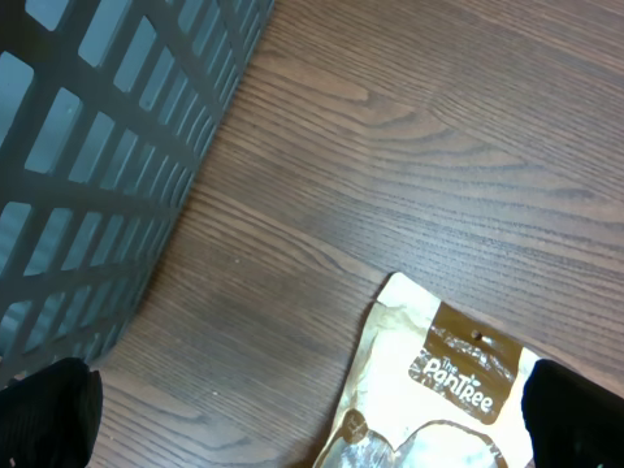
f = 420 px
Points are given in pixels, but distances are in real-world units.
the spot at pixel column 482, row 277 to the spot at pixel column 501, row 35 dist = 7.5 inches.
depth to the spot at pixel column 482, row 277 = 12.9 inches.
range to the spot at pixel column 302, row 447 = 12.8 inches.
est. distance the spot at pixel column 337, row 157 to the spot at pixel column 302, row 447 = 9.0 inches.
